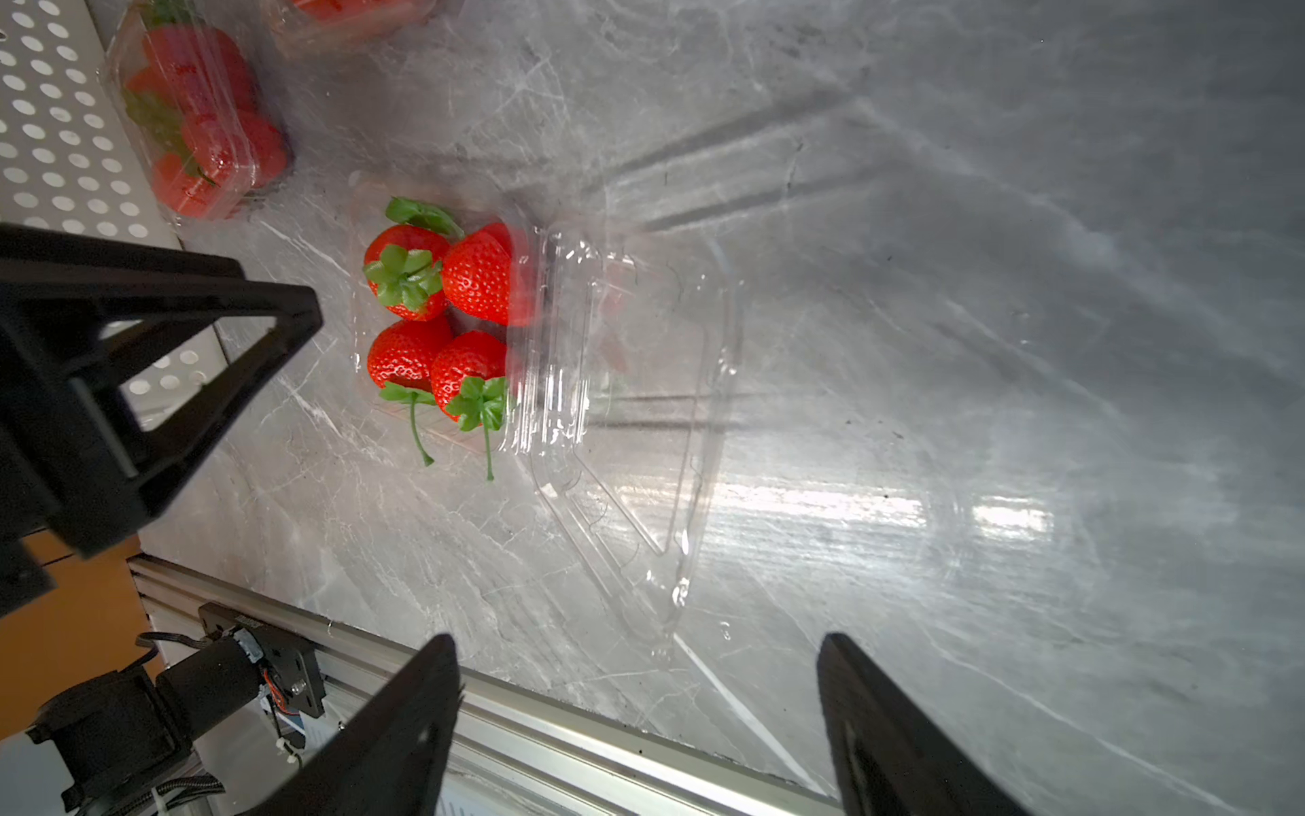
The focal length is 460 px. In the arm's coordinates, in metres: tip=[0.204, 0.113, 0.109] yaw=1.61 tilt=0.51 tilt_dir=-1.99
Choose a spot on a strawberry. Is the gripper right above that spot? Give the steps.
Strawberry: pixel (469, 383)
Where the gripper would land: (755, 478)
Gap right in the image ≈ -0.113 m
Gap up in the image ≈ 0.030 m
Image right, in the arm's axes = (cos(yaw), sin(yaw)) = (cos(1.61), sin(1.61)) = (-0.039, 0.999)
Image up, in the arm's axes = (-sin(yaw), cos(yaw)) = (-0.999, -0.039)
Move = gap right * image right + gap up * image up = -0.113 * (-0.039, 0.999) + 0.030 * (-0.999, -0.039) = (-0.026, -0.114) m
Goal = tip + move = (0.204, 0.113) + (-0.026, -0.114) = (0.178, -0.001) m
Length of the move = sqrt((-0.026)^2 + (-0.114)^2) = 0.117 m
Lined up (within 0.02 m)? 0.117 >= 0.02, so no
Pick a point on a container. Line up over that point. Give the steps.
Container: pixel (179, 80)
Where the gripper would land: (755, 478)
Gap right in the image ≈ -0.288 m
Gap up in the image ≈ 0.159 m
Image right, in the arm's axes = (cos(yaw), sin(yaw)) = (cos(1.61), sin(1.61)) = (-0.039, 0.999)
Image up, in the arm's axes = (-sin(yaw), cos(yaw)) = (-0.999, -0.039)
Move = gap right * image right + gap up * image up = -0.288 * (-0.039, 0.999) + 0.159 * (-0.999, -0.039) = (-0.148, -0.294) m
Goal = tip + move = (0.204, 0.113) + (-0.148, -0.294) = (0.056, -0.181) m
Length of the move = sqrt((-0.148)^2 + (-0.294)^2) = 0.329 m
Lined up before the move (within 0.02 m)? 0.329 >= 0.02, so no
